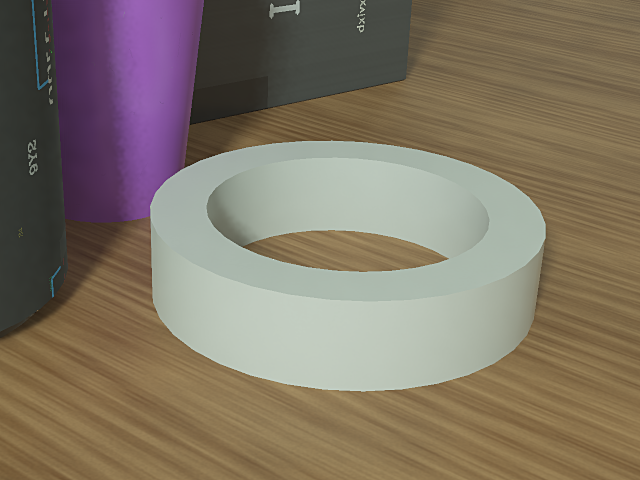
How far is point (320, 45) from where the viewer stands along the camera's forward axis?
44.9 cm

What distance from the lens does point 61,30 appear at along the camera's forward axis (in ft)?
1.000

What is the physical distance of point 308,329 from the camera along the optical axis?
0.826ft

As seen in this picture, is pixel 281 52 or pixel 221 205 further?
pixel 281 52

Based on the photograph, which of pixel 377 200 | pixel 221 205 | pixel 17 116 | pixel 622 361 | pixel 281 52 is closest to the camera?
pixel 17 116

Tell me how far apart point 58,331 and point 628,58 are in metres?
0.359

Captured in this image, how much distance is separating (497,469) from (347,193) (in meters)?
0.123

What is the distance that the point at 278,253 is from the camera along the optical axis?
0.323m

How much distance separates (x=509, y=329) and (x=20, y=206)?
0.402 feet

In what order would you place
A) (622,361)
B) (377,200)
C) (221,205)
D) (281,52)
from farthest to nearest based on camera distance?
1. (281,52)
2. (377,200)
3. (221,205)
4. (622,361)

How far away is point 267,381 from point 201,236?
0.041 m

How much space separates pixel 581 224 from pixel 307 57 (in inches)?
5.81

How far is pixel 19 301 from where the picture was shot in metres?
0.266

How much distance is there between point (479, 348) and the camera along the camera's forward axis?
265mm

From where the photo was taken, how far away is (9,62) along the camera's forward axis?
0.244 metres

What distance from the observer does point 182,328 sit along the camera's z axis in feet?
0.896

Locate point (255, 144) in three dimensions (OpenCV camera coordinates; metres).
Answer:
(-0.024, -0.035, 0.406)

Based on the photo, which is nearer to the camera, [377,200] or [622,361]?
[622,361]

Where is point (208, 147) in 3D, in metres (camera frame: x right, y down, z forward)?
(-0.041, -0.034, 0.401)

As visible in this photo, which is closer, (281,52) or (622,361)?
(622,361)

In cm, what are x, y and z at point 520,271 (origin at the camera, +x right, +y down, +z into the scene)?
(4.9, 0.8, 26.7)

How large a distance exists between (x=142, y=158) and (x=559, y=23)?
0.339 metres

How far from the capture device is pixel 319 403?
252mm
